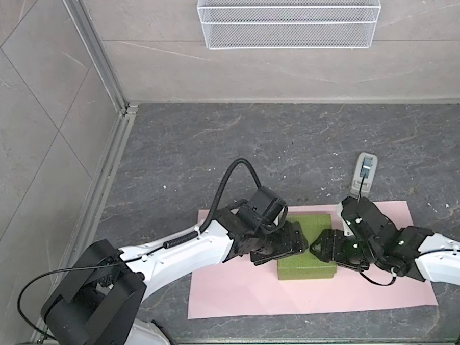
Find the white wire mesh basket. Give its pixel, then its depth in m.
(236, 19), 0.955 m
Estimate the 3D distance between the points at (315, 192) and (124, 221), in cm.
51.3
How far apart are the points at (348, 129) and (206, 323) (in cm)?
66.4
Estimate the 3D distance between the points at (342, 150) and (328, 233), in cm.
38.3
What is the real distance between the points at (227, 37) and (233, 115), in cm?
28.8
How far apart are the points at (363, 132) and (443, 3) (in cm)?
41.8
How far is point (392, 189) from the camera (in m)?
1.025
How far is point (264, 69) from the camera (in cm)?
116.4
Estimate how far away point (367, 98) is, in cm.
125.5
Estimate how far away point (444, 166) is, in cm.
107.7
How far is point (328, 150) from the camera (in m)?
1.112
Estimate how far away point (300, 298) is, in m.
0.838
